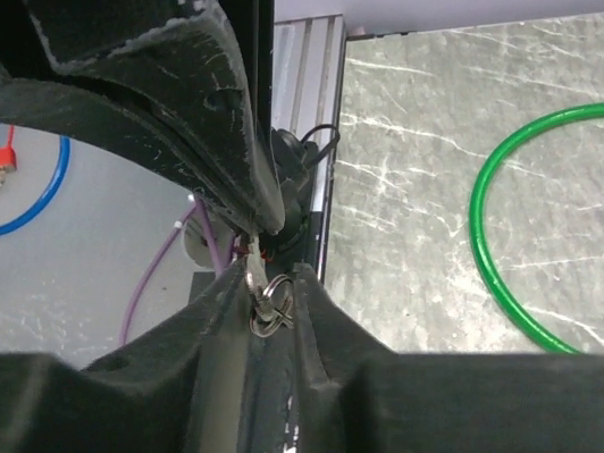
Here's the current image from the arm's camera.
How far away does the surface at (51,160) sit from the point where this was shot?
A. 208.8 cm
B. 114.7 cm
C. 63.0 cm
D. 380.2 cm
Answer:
C.
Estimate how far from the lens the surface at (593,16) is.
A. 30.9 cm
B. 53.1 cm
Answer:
B.
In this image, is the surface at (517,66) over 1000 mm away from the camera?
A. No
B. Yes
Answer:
A.
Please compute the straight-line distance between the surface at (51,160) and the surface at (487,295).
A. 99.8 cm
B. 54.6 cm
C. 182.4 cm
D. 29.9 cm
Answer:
B.
